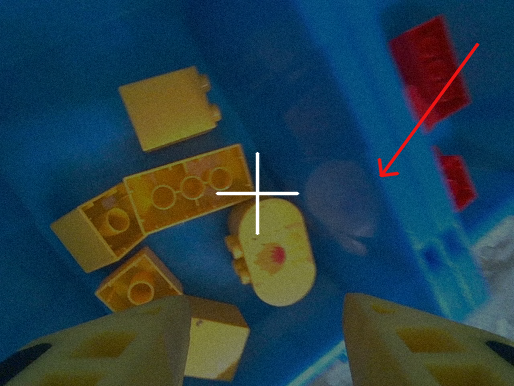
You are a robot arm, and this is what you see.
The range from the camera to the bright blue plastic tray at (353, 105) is 10 centimetres.
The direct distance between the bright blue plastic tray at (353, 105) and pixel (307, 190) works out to 7 centimetres.
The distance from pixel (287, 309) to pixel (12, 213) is 17 centimetres.
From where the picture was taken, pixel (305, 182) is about 16 centimetres away.
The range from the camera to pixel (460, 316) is 12 centimetres.
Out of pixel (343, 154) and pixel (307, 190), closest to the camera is pixel (343, 154).
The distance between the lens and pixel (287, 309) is 21 centimetres.
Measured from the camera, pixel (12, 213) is 16 centimetres away.
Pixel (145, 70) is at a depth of 18 centimetres.
